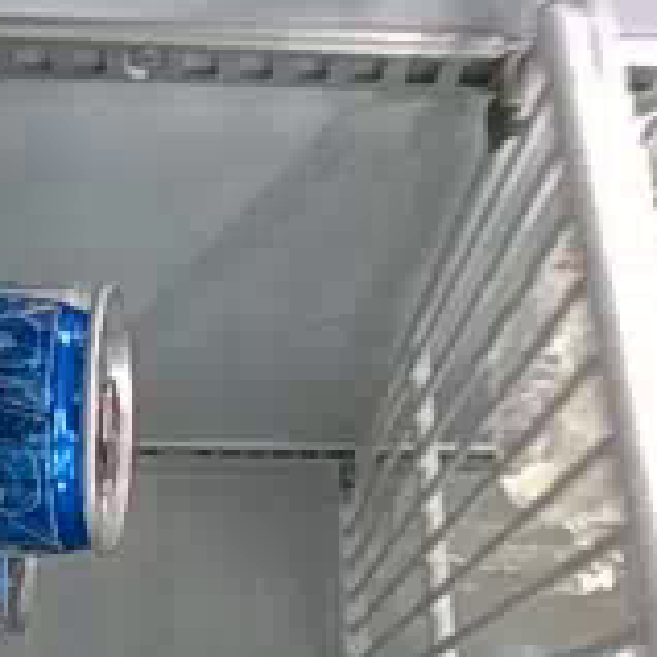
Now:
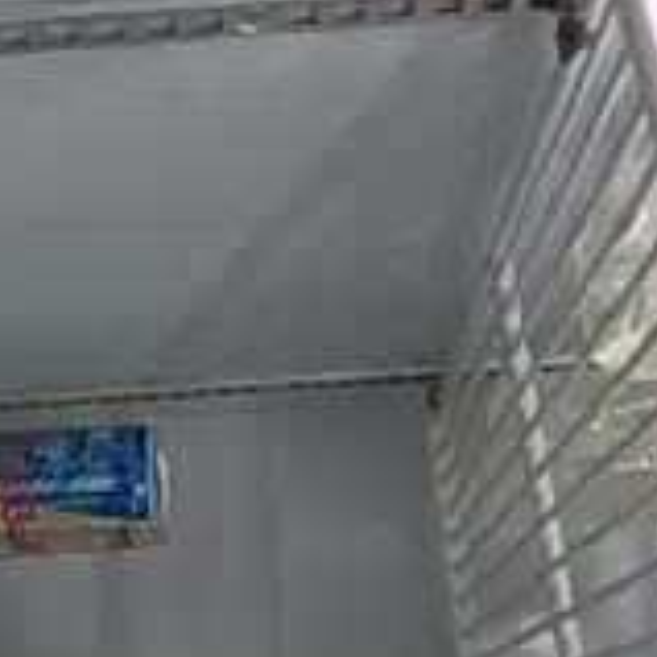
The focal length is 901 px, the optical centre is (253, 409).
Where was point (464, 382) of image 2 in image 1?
[376, 466]
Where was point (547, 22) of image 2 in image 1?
[476, 102]
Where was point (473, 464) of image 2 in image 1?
[379, 554]
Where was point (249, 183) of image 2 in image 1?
[147, 242]
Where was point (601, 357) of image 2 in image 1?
[511, 483]
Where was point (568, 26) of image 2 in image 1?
[498, 110]
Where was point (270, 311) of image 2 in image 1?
[173, 376]
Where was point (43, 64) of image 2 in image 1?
out of view
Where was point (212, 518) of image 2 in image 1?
[100, 588]
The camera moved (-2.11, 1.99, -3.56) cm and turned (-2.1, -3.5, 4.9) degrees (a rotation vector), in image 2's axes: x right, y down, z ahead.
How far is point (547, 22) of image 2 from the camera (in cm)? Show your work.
Match in image 1: (476, 102)
Lens distortion: small
Without the rotation = (476, 102) rotated by (2.1, 3.5, -4.9) degrees = (509, 38)
Parallax in x = 509 − 547 = -38 px
Pixels from centre = 509 − 253 = 256 px
Depth = (focal length × move right − pixels from centre × move ahead) ÷ parallax = (901 × (-2.11) − 256 × (-3.56)) ÷ (-38) = (-1901.11 − (-911.36)) ÷ (-38) = -989.75 ÷ (-38) = 26.0 cm
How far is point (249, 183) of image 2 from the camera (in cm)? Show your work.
Match in image 1: (147, 242)
Lens distortion: small
Without the rotation = (147, 242) rotated by (2.1, 3.5, -4.9) degrees = (187, 216)
Parallax in x = 187 − 249 = -62 px
Pixels from centre = 187 − 253 = -66 px
Depth = (focal length × move right − pixels from centre × move ahead) ÷ parallax = (901 × (-2.11) − (-66) × (-3.56)) ÷ (-62) = (-1901.11 − 234.96) ÷ (-62) = -2136.07 ÷ (-62) = 34.5 cm
